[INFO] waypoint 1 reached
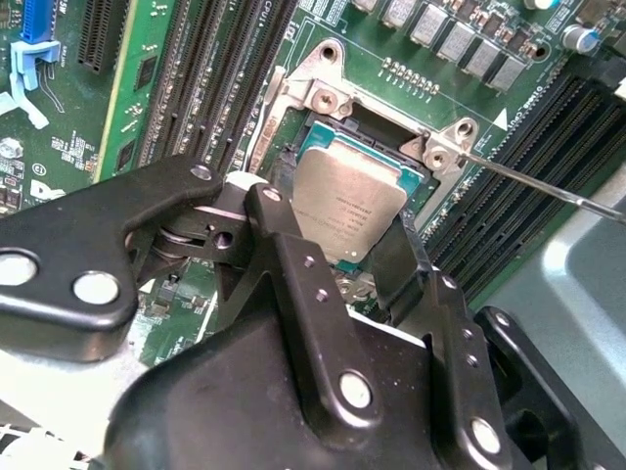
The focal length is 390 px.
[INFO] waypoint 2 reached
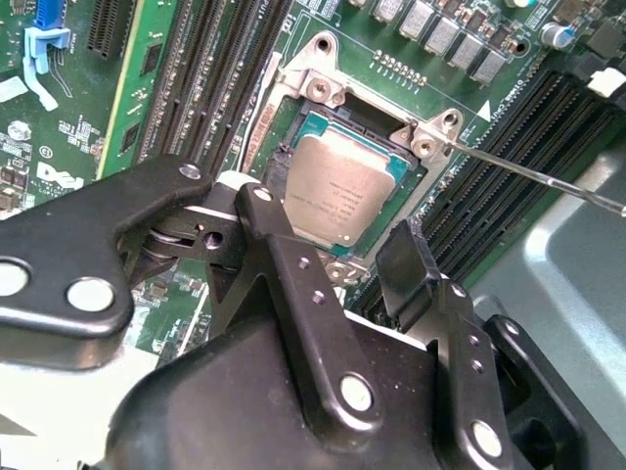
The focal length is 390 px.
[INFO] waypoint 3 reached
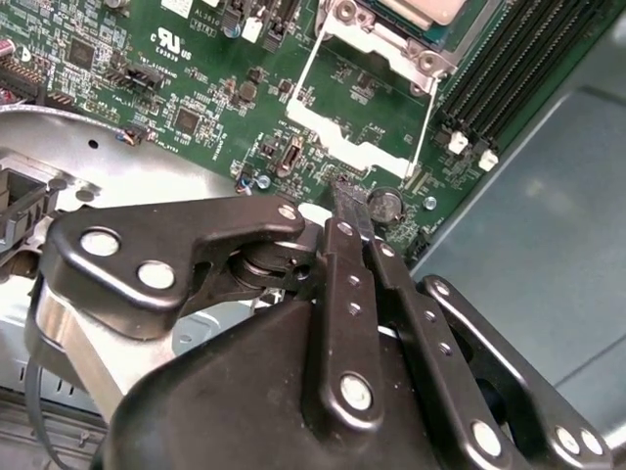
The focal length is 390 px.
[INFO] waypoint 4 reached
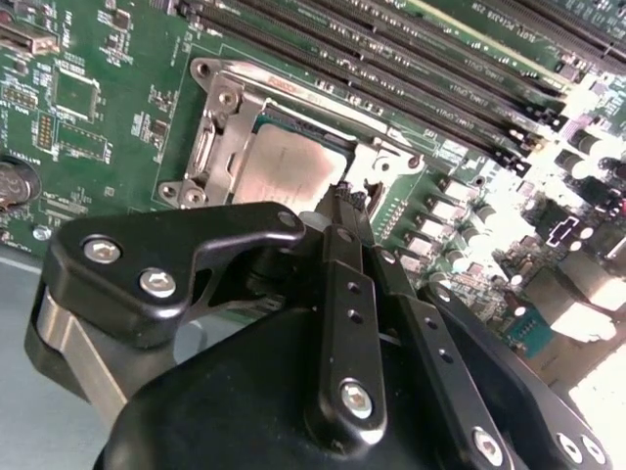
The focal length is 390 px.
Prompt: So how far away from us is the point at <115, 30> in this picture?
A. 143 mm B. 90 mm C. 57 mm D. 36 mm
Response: A. 143 mm

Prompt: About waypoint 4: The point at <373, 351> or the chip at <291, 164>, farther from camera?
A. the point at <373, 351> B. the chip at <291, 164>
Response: B. the chip at <291, 164>

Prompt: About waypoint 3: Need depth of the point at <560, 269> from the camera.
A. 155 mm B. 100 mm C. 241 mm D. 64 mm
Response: A. 155 mm

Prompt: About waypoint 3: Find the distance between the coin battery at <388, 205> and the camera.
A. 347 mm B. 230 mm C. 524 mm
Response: B. 230 mm

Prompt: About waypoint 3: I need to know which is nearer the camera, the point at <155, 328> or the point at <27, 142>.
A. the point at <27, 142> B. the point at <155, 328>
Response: B. the point at <155, 328>

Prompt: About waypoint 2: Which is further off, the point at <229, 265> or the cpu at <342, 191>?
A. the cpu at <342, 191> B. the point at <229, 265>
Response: A. the cpu at <342, 191>

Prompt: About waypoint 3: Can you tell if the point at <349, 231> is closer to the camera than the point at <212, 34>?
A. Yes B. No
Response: A. Yes

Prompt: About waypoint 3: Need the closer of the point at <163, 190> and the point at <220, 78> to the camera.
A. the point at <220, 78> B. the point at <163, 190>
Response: A. the point at <220, 78>

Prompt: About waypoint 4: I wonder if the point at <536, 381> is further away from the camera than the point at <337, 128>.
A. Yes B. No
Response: B. No

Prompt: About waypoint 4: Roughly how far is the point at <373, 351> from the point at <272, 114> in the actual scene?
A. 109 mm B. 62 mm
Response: A. 109 mm

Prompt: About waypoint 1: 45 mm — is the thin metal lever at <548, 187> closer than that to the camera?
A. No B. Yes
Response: A. No

